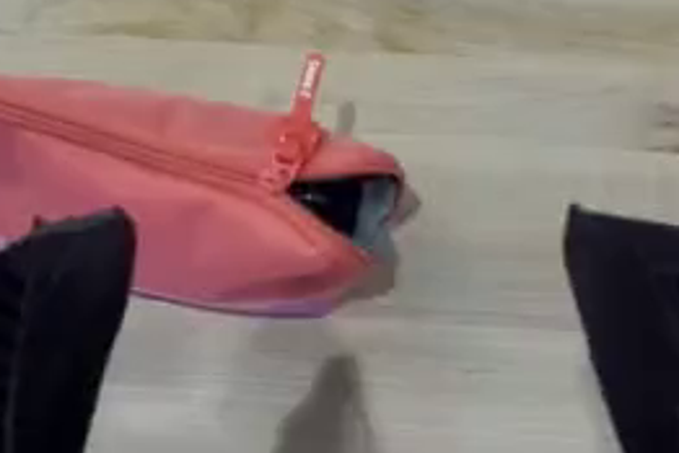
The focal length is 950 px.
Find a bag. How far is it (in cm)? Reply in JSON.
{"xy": [260, 198], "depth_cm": 37.4}
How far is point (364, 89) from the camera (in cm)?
48.0
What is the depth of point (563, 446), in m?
0.418
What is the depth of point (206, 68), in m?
0.487
